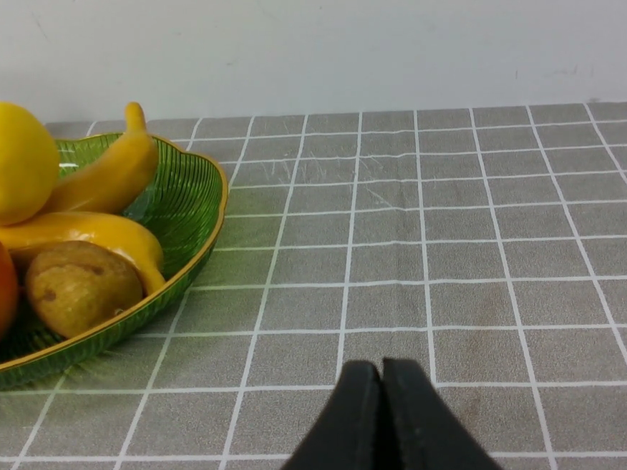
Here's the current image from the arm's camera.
Q: Distance from camera: which is greater, pixel column 384, row 311 or the plate at column 187, row 184?
A: The plate at column 187, row 184.
Q: Q: distance between pixel column 108, row 36 and the plate at column 187, row 184 in centimeters?
A: Around 18.4 centimetres.
Q: Quick one: pixel column 437, row 109 nearer the lens than pixel column 90, row 187?
A: No.
